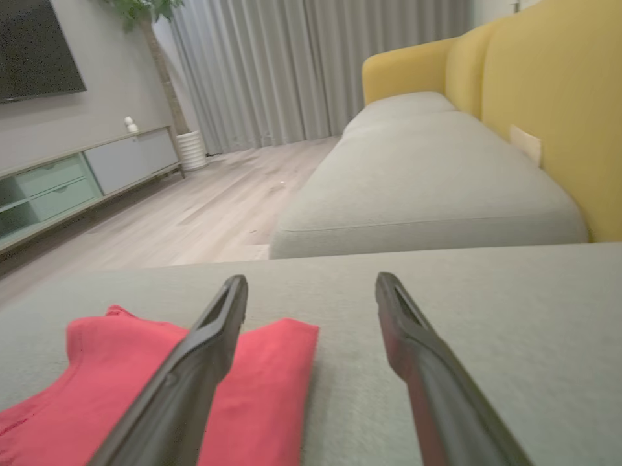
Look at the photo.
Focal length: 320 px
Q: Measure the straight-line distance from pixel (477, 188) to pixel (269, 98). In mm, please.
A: 3547 millimeters
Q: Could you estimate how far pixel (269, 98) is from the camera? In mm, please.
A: 3731 millimeters
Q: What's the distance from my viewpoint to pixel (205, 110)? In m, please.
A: 3.973 meters
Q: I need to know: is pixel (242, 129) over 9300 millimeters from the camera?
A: no
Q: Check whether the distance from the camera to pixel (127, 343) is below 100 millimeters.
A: no
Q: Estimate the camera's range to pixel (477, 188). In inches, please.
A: 23.1 inches
